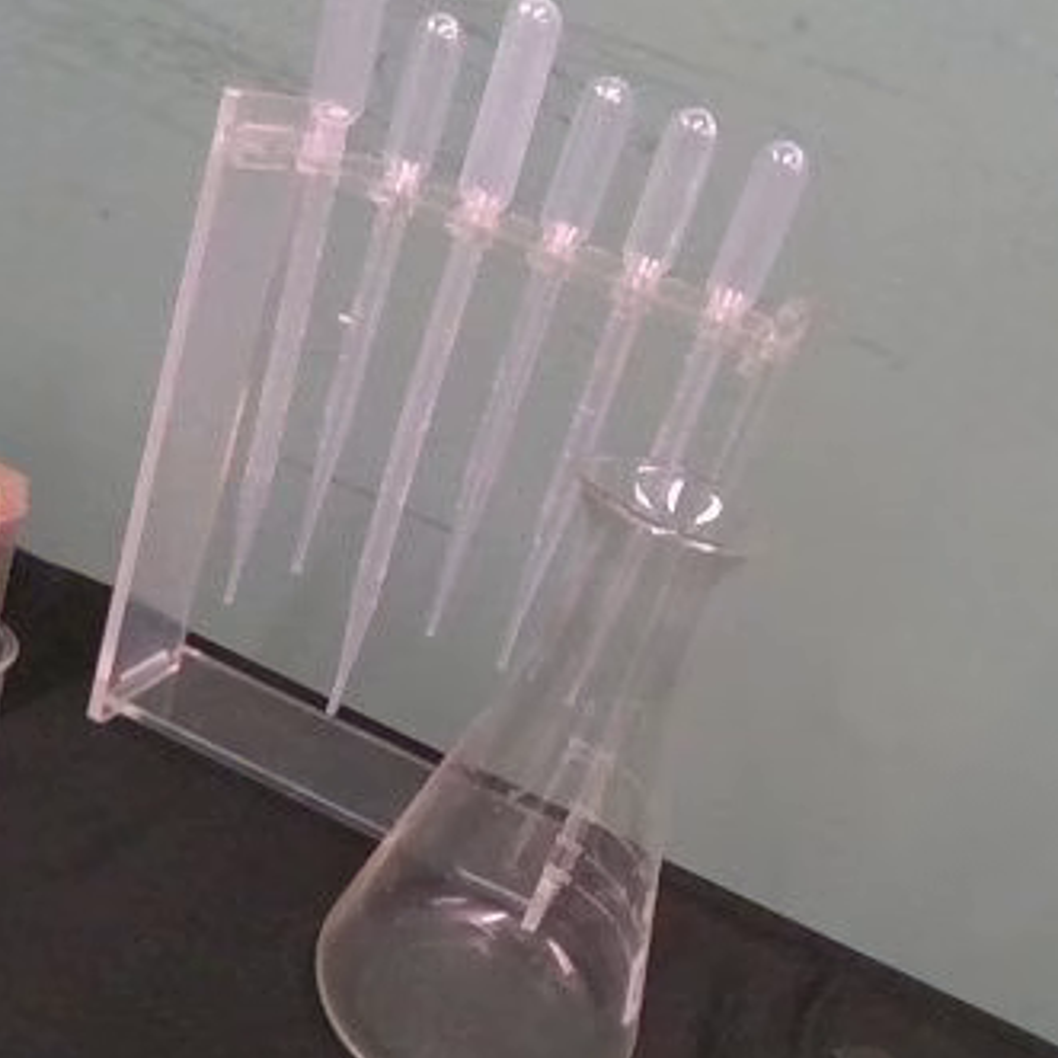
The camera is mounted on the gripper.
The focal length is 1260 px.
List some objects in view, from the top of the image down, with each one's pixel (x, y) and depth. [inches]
1. clear plastic pipette: [423, 97], 12.7 in
2. clear plastic pipette: [592, 148], 12.4 in
3. clear plastic pipette: [676, 177], 12.1 in
4. clear plastic pipette: [771, 196], 11.8 in

